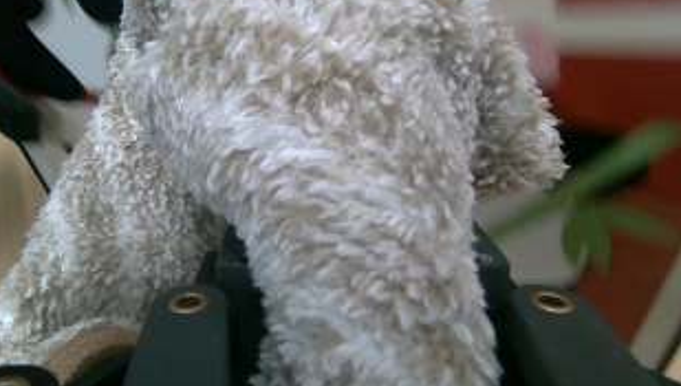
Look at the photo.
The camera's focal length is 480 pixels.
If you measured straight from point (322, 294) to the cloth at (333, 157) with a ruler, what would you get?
2 cm
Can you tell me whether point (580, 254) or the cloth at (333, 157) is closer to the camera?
the cloth at (333, 157)
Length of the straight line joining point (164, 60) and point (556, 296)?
7 cm
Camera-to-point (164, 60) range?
8 cm
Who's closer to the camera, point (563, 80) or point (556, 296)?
point (556, 296)
